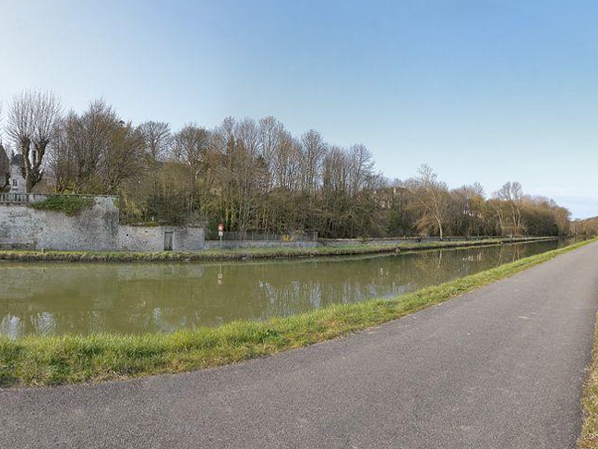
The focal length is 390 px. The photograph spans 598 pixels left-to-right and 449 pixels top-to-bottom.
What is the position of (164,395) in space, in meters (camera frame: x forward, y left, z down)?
(3.93, 1.37, 1.75)

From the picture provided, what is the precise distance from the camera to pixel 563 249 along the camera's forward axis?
37.9 m

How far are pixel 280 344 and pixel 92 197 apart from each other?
29.3 m

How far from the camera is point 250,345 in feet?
18.7

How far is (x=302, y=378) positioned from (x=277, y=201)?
113 feet

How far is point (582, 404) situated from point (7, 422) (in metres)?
5.43

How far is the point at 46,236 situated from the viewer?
95.6 feet

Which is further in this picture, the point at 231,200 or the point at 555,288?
the point at 231,200

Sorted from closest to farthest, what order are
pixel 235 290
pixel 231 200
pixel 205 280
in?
pixel 235 290, pixel 205 280, pixel 231 200

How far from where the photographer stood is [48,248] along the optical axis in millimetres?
29042

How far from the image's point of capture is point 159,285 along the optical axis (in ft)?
53.1

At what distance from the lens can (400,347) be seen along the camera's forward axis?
5811 millimetres

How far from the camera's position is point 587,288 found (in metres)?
12.6

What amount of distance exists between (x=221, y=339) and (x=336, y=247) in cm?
3161

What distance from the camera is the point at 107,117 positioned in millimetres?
34897

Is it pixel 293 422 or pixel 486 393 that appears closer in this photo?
pixel 293 422

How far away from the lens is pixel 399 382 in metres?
4.43

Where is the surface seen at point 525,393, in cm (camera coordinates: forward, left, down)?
(427, -244, 182)

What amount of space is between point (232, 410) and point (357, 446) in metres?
1.21

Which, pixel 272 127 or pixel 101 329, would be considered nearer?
pixel 101 329

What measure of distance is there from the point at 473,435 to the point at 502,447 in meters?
0.23

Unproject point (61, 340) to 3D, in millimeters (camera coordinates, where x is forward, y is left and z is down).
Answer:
(5561, 3464, 1687)

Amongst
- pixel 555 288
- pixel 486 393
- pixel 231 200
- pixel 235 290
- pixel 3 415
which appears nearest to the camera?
pixel 3 415
